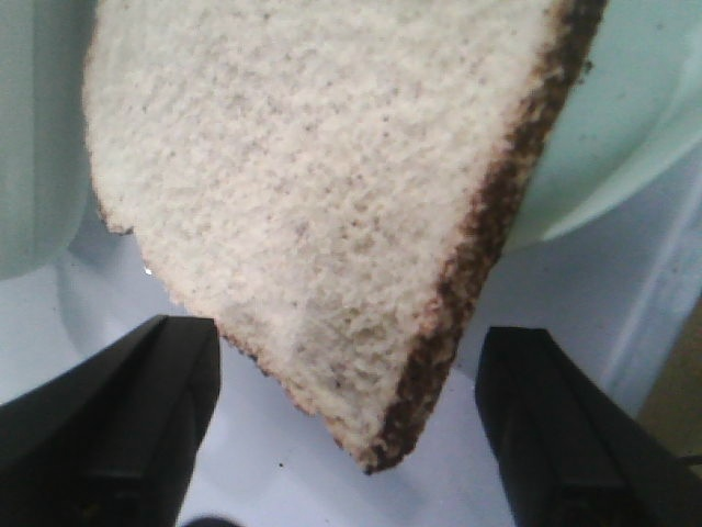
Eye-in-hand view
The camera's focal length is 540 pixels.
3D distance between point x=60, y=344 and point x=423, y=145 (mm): 284
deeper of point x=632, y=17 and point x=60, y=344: point x=60, y=344
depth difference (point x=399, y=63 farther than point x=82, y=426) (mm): 40
